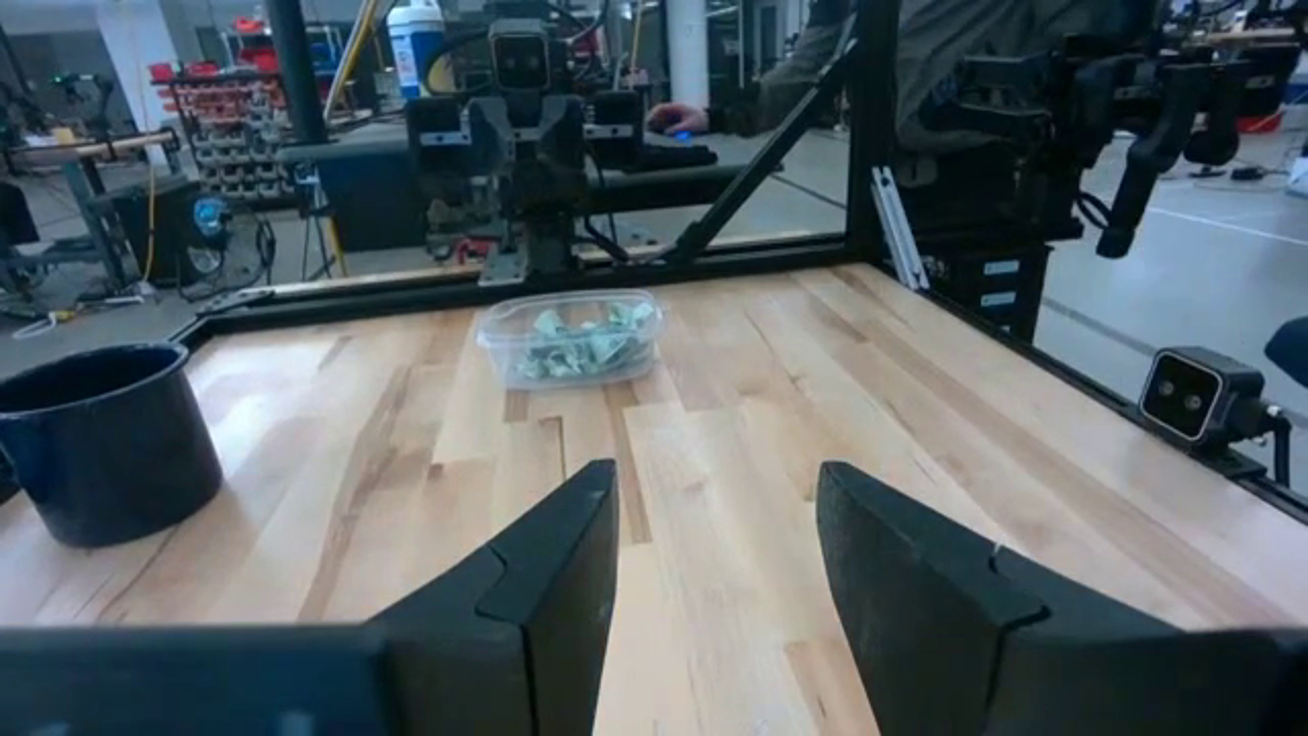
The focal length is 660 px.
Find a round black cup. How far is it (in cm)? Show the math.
Position in the image: (107, 446)
Edges: (79, 353), (133, 538)
Size in the image = sqrt((133 - 79)^2 + (538 - 353)^2) = 193 px
Real size: about 11.5 cm
Distance = focal length * real size / size in the image = 660 * 11.5 / 193 = 39.3 cm
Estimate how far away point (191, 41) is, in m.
4.011
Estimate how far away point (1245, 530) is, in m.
0.317
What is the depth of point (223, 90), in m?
3.876
